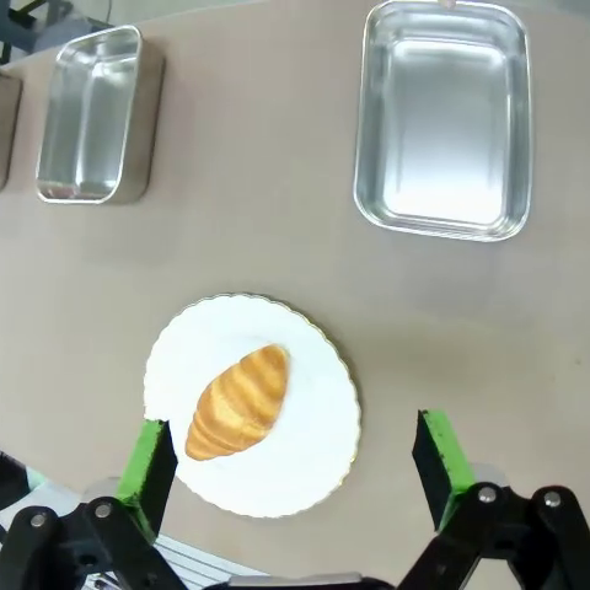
* **width across the bread located at (x=237, y=403) (inches):** 2.7
* **more remote of the bread located at (x=237, y=403) and the container located at (x=443, y=137):** bread
